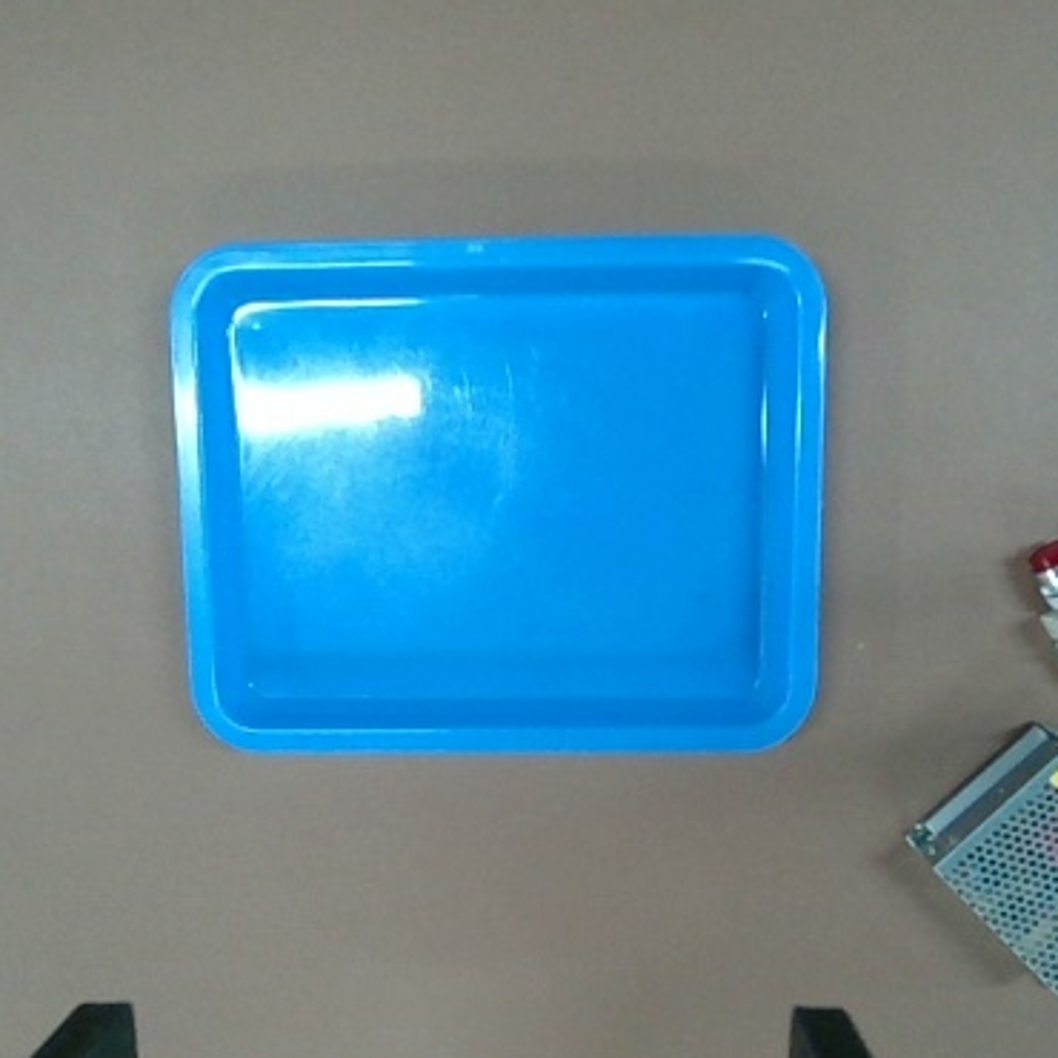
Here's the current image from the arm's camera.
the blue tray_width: 33.4 centimeters.
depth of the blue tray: 60.2 centimeters.
